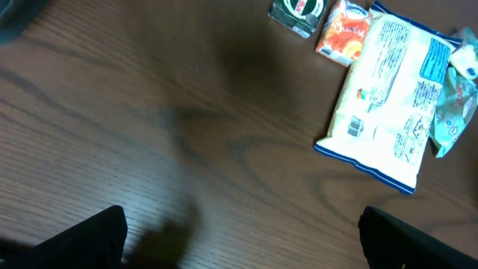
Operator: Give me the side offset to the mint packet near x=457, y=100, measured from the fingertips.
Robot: 30.4 cm right or so.
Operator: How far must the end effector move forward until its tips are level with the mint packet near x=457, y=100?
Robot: About 25.4 cm, forward only.
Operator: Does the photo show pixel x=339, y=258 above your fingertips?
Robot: No.
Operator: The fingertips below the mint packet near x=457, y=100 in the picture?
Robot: Yes.
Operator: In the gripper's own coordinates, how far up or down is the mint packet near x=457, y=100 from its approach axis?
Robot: It's 3.3 cm down in the gripper's frame.
